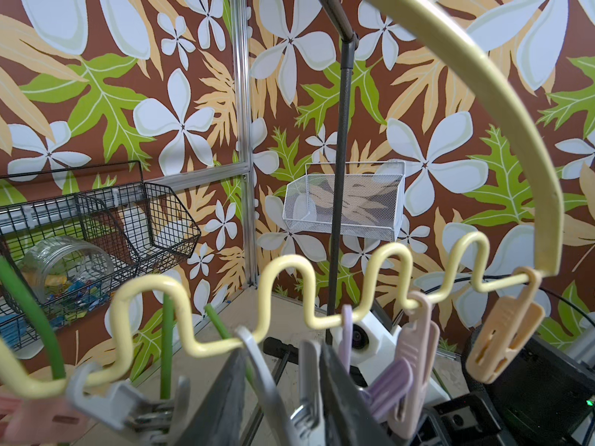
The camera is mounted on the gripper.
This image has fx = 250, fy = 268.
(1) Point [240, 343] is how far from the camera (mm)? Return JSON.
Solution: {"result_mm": 93}
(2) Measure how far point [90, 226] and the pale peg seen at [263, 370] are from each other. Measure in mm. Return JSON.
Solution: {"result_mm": 476}
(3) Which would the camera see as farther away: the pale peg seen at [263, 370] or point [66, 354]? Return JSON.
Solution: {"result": "point [66, 354]"}
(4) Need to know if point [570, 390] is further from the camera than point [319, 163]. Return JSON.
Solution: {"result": false}
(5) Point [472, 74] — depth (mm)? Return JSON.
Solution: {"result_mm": 86}
